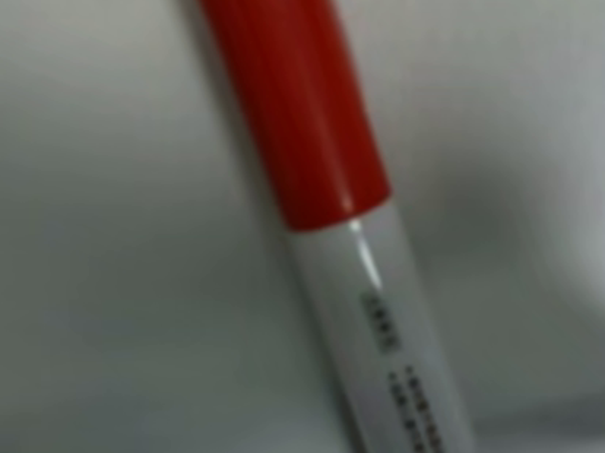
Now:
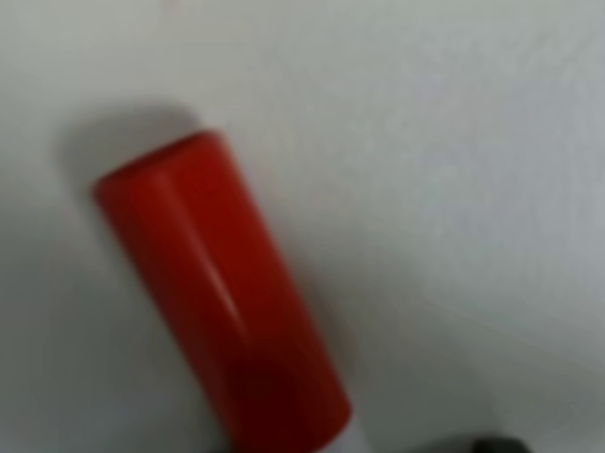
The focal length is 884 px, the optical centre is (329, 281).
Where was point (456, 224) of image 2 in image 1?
[382, 87]
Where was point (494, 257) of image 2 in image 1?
[413, 123]
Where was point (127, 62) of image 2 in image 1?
out of view
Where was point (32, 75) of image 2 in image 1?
out of view
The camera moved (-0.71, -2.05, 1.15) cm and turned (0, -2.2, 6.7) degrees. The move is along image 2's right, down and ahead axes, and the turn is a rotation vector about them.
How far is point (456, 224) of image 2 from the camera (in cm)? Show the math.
Same point in image 1: (382, 87)
Lens distortion: small
With the camera's turn undone = (382, 87) rotated by (0, 2.2, -6.7) degrees = (393, 80)
Shift in y = 80 - 224 = -144 px
Pixels from centre = 80 - 281 = -201 px
Depth = (focal length × move down - pixels from centre × move ahead) / shift = (884 × (-2.05) - (-201) × 1.15) / (-144) = (-1812.2 - (-231.15)) / (-144) = -1581.05 / (-144) = 11.0 cm
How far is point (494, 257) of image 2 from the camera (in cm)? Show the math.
Same point in image 1: (413, 123)
Lens distortion: small
With the camera's turn undone = (413, 123) rotated by (0, 2.2, -6.7) degrees = (428, 112)
Shift in y = 112 - 257 = -145 px
Pixels from centre = 112 - 281 = -169 px
Depth = (focal length × move down - pixels from centre × move ahead) / shift = (884 × (-2.05) - (-169) × 1.15) / (-145) = (-1812.2 - (-194.35)) / (-145) = -1617.85 / (-145) = 11.2 cm
